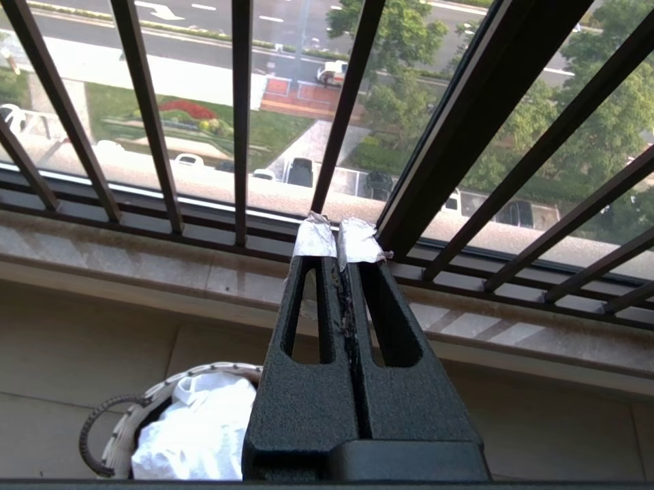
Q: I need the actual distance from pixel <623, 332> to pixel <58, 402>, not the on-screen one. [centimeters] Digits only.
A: 107.2
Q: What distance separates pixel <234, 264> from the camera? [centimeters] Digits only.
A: 75.0
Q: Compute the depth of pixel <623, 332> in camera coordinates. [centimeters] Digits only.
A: 82.6
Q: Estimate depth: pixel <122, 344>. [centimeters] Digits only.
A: 86.4
